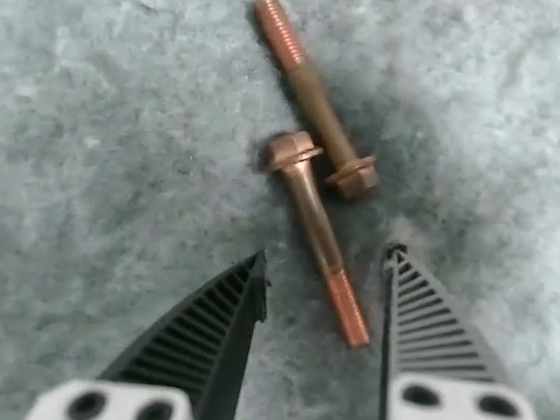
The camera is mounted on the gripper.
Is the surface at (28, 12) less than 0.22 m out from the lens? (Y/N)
Y
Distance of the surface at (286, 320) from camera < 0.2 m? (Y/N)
Y
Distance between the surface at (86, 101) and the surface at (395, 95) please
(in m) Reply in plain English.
My estimate is 0.109 m.
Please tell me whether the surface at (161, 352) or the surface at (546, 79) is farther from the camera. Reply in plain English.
That's the surface at (546, 79).
